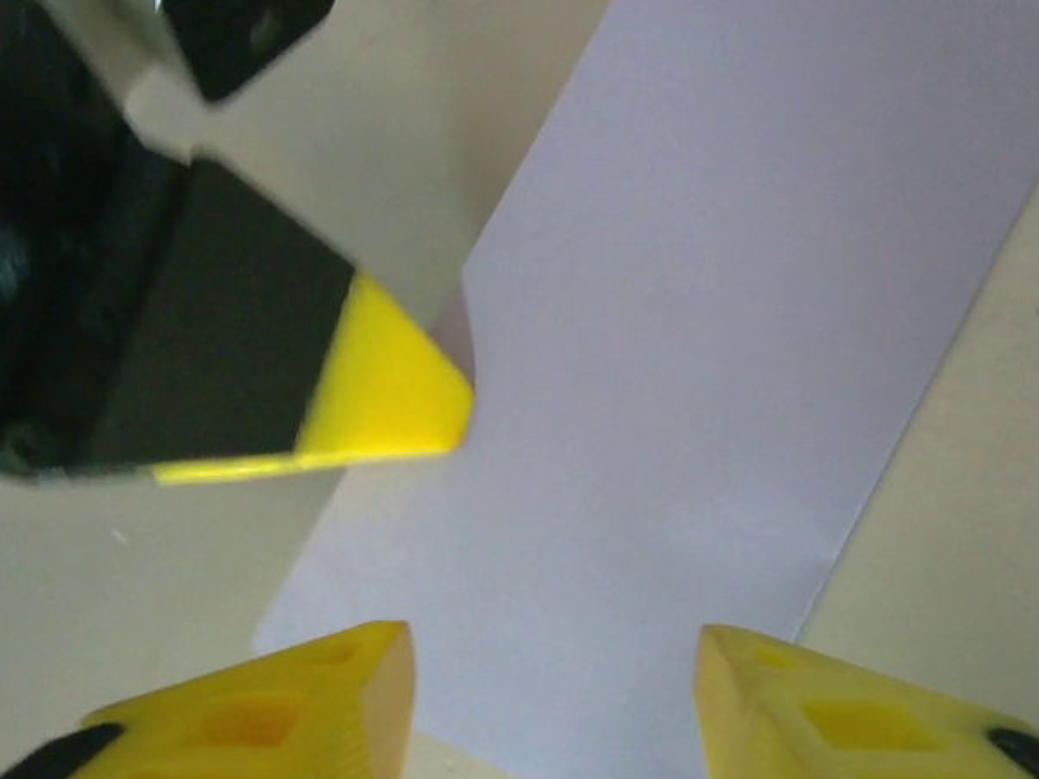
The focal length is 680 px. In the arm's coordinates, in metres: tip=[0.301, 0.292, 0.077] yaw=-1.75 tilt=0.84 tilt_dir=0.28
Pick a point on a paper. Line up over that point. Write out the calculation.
Paper: pixel (736, 249)
Spot straight below the gripper: (687, 634)
Gap right in the picture ≈ 0.017 m
Gap up in the picture ≈ 0.090 m
Picture right, in the arm's axes = (cos(yaw), sin(yaw)) = (cos(-1.75), sin(-1.75)) = (-0.178, -0.984)
Picture up, in the arm's axes = (-sin(yaw), cos(yaw)) = (0.984, -0.178)
Move = gap right * picture right + gap up * picture up = 0.017 * (-0.178, -0.984) + 0.090 * (0.984, -0.178) = (0.086, -0.033) m
New position = tip + move = (0.301, 0.292) + (0.086, -0.033) = (0.387, 0.259) m
Distance to move = sqrt(0.086^2 + (-0.033)^2) = 0.092 m
Lined up before the move (within 0.02 m)? 0.092 >= 0.02, so no
